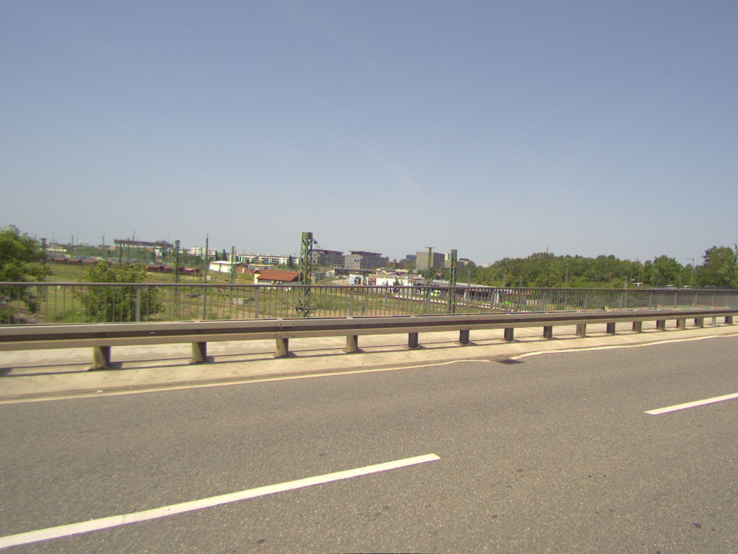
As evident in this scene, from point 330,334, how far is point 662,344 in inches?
308

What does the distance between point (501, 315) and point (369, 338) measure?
10.0 feet

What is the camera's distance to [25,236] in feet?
108

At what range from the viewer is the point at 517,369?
7.41 meters

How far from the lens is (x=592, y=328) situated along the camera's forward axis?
12.0 m

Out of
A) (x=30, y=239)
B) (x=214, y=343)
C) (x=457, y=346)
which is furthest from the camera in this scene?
(x=30, y=239)

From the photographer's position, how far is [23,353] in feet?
23.4

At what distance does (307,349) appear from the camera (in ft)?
26.7

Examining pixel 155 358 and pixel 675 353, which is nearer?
pixel 155 358

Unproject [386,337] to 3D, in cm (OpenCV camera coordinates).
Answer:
(38, 122, 943)

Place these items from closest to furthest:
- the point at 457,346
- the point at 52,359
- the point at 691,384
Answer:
the point at 691,384 → the point at 52,359 → the point at 457,346

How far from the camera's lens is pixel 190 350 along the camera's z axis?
23.9 feet

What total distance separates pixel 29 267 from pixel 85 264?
1542 cm

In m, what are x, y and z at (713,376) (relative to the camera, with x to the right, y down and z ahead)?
(5.40, 1.50, 6.91)

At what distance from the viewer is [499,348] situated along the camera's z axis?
921 cm

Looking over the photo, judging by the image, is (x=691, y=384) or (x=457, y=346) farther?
(x=457, y=346)

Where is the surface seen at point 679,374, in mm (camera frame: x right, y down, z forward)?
(5082, 1529, 7230)

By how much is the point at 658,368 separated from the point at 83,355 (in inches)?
369

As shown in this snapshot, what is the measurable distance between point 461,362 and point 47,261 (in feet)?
117

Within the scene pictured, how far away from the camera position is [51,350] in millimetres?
7393

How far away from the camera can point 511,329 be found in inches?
439

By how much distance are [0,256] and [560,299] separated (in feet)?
117

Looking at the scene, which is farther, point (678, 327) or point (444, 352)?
point (678, 327)
